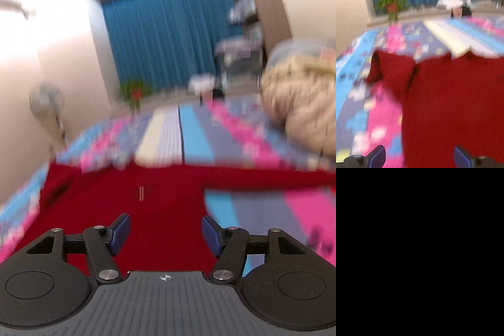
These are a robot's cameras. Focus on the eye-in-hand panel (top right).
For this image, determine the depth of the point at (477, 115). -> 33.9 centimeters from the camera.
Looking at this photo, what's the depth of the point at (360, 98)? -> The depth is 48.2 centimeters.
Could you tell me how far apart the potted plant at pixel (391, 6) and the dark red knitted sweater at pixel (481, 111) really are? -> approx 202.5 centimeters
